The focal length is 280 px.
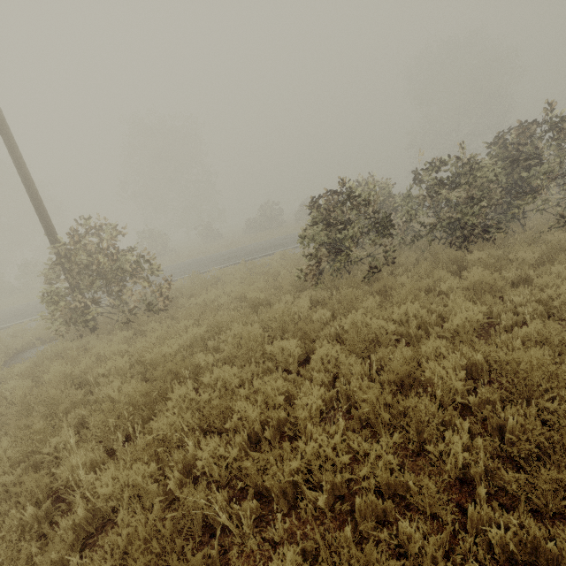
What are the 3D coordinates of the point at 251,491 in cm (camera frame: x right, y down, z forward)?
(-32, 214, 291)

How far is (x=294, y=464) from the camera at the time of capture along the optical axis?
2.75 metres

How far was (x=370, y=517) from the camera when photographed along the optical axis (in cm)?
256

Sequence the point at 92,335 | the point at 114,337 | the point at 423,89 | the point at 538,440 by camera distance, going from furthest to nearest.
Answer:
the point at 423,89 → the point at 92,335 → the point at 114,337 → the point at 538,440

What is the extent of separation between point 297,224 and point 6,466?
27.2 metres

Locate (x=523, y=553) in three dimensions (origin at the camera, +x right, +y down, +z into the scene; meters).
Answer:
(1.83, 2.05, 2.15)

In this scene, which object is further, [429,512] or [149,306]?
[149,306]

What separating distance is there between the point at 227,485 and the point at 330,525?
124cm

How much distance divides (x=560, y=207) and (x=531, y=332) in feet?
23.0

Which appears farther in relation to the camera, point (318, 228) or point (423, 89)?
point (423, 89)

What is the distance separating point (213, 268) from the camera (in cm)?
1566

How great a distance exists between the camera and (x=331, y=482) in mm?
2805

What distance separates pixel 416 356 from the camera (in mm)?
4328

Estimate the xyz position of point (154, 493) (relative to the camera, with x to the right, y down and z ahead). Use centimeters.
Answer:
(-139, 228, 306)

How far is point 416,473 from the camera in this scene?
2.89 meters

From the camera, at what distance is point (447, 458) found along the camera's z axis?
8.93 feet

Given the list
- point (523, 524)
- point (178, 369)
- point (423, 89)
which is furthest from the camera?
point (423, 89)

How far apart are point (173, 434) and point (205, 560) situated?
5.24 ft

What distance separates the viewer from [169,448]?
11.9 ft

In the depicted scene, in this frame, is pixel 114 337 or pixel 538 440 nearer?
pixel 538 440
